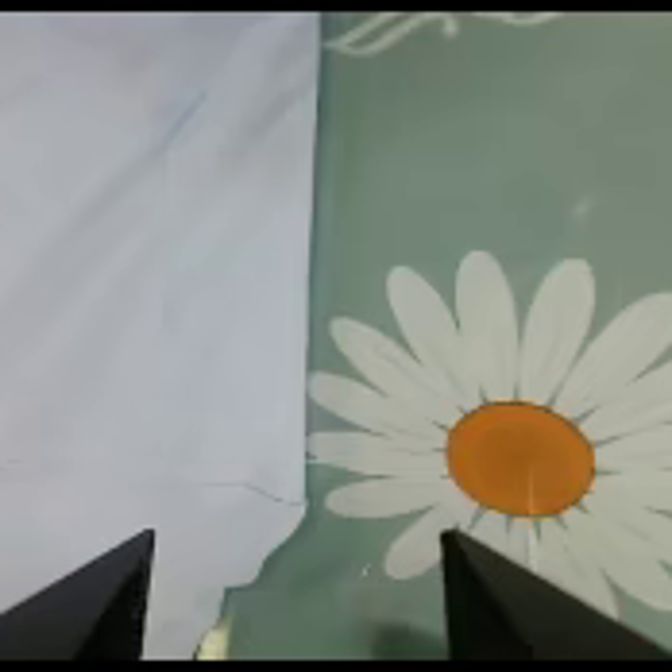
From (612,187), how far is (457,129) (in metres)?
0.035

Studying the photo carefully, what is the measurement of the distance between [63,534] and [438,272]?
6.94 inches

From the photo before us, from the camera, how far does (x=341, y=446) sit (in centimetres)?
25.2

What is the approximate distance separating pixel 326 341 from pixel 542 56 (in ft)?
0.290

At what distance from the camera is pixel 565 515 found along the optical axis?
0.780 feet

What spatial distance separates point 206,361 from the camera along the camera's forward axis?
0.829 feet

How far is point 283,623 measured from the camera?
0.980 ft

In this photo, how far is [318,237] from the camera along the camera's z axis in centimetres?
22.2

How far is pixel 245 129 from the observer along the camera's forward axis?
21.4cm

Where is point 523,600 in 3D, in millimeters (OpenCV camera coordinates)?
(33, 46, 155)

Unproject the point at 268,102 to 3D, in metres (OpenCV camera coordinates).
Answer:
(-0.016, -0.054, 0.210)

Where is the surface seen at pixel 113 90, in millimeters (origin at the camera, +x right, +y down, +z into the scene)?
(-55, -60, 220)

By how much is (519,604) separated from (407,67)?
0.115 metres

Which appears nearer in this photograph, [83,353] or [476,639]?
[476,639]

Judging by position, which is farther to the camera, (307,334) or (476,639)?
(307,334)

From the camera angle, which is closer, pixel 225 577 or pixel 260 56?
pixel 260 56

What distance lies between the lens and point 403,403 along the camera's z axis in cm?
23.7

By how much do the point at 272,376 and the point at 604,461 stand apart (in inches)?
3.57

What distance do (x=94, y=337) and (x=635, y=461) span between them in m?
0.154

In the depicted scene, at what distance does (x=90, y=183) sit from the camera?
0.770 feet

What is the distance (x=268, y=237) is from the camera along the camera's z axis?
0.743ft
